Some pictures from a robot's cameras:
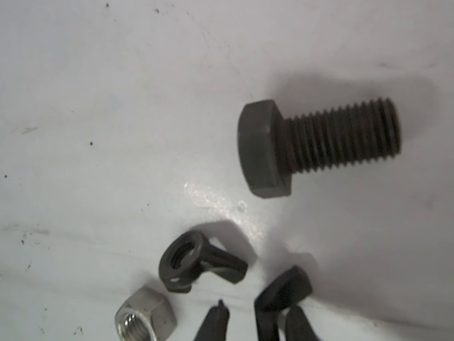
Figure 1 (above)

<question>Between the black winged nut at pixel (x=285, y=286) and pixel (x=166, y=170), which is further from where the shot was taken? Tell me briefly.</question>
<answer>Farther: pixel (x=166, y=170)</answer>
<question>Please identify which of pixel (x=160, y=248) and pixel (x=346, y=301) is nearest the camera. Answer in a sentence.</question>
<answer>Pixel (x=346, y=301) is in front.</answer>
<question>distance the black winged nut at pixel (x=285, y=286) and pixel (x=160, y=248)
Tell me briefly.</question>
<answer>Straight line: 5.9 centimeters.</answer>
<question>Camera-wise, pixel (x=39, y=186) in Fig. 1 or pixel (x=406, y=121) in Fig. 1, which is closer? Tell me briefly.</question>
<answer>Should be pixel (x=406, y=121) in Fig. 1.</answer>
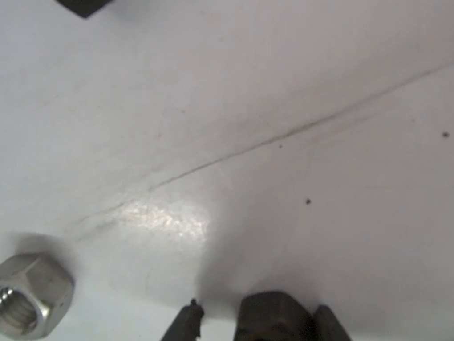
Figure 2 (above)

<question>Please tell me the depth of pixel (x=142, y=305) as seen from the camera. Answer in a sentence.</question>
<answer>Its depth is about 11.0 centimeters.</answer>
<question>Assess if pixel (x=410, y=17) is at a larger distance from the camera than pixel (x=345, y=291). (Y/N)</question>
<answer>N</answer>
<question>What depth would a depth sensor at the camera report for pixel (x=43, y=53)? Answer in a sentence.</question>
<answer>It's about 8.4 centimeters away.</answer>
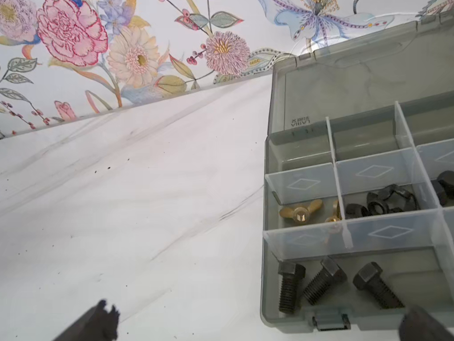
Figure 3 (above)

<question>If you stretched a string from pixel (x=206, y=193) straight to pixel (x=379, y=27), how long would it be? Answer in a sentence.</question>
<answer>I get 38.1 centimeters.</answer>
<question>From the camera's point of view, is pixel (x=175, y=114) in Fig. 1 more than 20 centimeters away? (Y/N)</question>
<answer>N</answer>
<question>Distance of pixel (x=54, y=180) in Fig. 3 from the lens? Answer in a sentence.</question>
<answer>Its depth is about 60.5 centimeters.</answer>
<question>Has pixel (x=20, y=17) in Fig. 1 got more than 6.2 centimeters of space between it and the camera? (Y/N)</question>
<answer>Y</answer>
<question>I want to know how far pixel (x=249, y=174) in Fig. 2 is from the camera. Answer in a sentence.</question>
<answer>Its depth is about 8.5 centimeters.</answer>
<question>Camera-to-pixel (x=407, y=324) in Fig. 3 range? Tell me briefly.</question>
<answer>8.9 centimeters, roughly.</answer>
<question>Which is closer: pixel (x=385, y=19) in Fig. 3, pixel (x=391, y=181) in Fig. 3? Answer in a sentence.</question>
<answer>That would be pixel (x=391, y=181) in Fig. 3.</answer>
